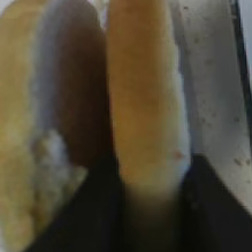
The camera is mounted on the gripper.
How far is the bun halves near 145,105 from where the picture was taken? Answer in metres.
0.104 metres

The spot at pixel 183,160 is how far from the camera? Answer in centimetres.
10.6 centimetres

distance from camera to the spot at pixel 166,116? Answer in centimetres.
10.4 centimetres

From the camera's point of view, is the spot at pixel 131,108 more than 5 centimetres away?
yes

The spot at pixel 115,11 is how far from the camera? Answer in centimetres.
11.4 centimetres

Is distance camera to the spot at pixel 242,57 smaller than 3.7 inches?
no

